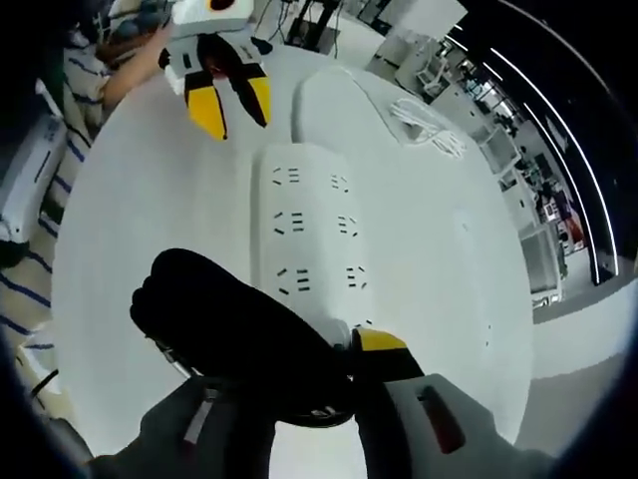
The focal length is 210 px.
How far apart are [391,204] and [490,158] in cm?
217.2

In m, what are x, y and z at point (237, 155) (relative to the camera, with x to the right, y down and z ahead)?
(-0.085, -0.090, 0.203)

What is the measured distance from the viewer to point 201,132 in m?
0.194

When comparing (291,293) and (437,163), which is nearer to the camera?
(291,293)

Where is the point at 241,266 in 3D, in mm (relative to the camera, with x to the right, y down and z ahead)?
(-64, 23, 169)

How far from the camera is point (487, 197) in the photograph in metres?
0.467

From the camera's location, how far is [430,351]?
205 millimetres

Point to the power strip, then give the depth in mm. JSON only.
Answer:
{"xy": [309, 235], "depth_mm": 174}

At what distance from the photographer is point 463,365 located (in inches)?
8.62

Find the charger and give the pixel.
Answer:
(337, 327)

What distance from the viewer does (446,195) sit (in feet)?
1.102

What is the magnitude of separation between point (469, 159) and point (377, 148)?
449 millimetres

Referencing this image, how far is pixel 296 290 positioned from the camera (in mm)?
153

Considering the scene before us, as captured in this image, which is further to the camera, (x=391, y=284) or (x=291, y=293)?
(x=391, y=284)

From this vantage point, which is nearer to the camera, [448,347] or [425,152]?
[448,347]

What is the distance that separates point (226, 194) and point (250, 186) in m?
0.026

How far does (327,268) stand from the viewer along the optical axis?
165mm

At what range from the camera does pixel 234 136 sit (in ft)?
0.687

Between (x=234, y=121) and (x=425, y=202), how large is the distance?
0.961 ft
